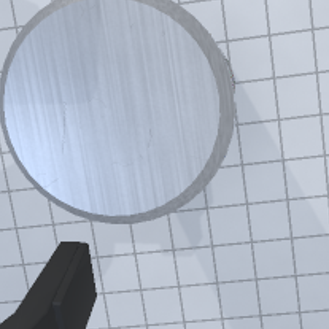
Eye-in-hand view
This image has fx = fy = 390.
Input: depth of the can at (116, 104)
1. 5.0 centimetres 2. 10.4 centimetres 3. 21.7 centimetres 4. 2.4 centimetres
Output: 2. 10.4 centimetres
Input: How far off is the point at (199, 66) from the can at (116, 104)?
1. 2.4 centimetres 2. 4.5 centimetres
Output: 1. 2.4 centimetres
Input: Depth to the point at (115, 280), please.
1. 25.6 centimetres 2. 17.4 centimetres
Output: 1. 25.6 centimetres
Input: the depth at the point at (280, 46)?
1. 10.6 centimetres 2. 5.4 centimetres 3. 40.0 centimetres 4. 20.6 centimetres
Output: 4. 20.6 centimetres
